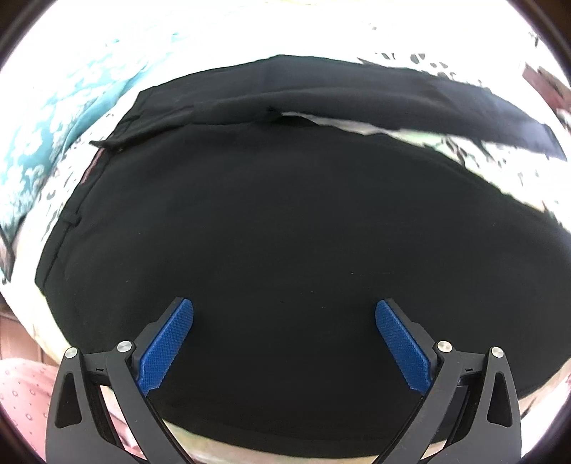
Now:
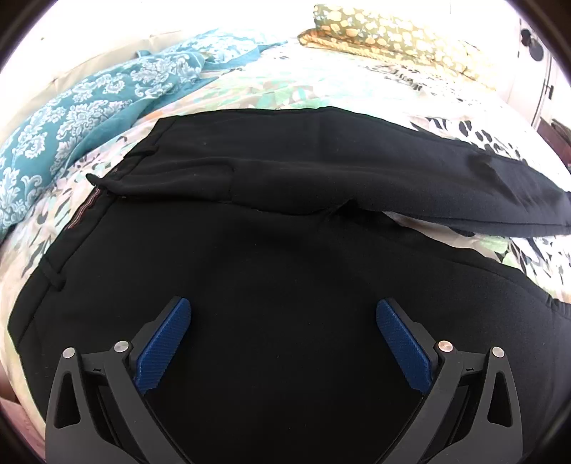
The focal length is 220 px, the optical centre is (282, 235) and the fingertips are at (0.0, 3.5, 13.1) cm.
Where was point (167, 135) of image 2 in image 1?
[148, 101]
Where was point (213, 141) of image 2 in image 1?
[184, 98]
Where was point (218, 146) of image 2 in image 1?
[188, 100]
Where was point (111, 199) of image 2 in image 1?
[111, 155]
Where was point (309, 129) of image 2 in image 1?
[257, 74]
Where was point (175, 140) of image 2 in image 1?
[155, 103]
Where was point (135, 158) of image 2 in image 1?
[125, 124]
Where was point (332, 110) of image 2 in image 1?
[280, 57]
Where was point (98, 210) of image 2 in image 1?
[101, 165]
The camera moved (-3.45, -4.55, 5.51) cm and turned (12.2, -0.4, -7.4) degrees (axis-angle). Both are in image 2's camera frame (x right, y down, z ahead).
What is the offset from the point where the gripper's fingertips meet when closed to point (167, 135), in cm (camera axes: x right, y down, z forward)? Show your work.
In image 1: (148, 101)
Lens distortion: too large to triangulate
Depth: about 21.9 cm
Right of the camera: about -13.9 cm
Down from the camera: about -12.1 cm
Offset = (right, down, depth) - fingertips = (-13.9, -12.1, 21.9) - (0.0, 3.5, 13.1) = (-13.9, -15.6, 8.8) cm
Between the fingers? no
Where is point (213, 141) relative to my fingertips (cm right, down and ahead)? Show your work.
In image 1: (184, 98)
Lens distortion: too large to triangulate
Depth: about 20.0 cm
Right of the camera: about -7.0 cm
Down from the camera: about -9.5 cm
Offset = (right, down, depth) - fingertips = (-7.0, -9.5, 20.0) - (0.0, 3.5, 13.1) = (-7.0, -13.0, 6.9) cm
Between the fingers? no
